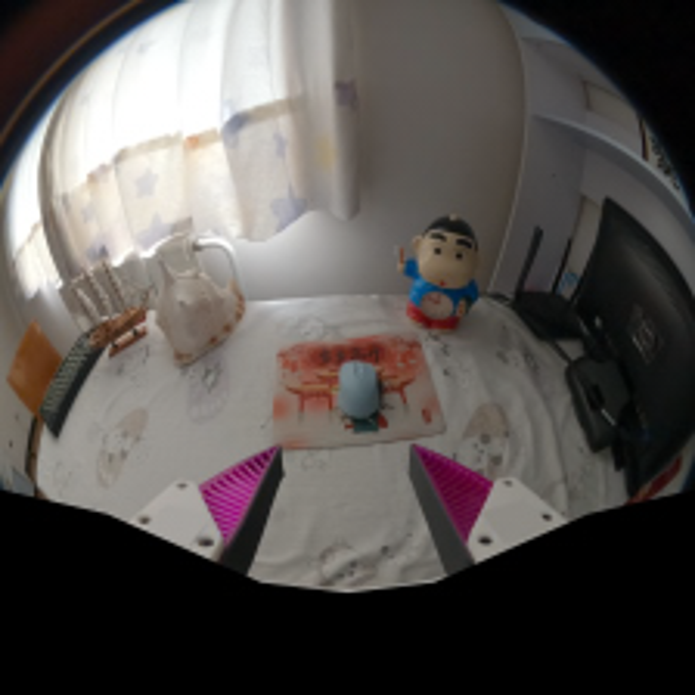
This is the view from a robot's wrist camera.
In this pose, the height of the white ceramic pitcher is 13.4 cm.
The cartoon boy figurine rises 21.1 cm from the table.
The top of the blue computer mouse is 3.8 cm above the table.
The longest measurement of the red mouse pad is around 27.0 cm.
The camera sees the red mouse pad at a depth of 40.8 cm.
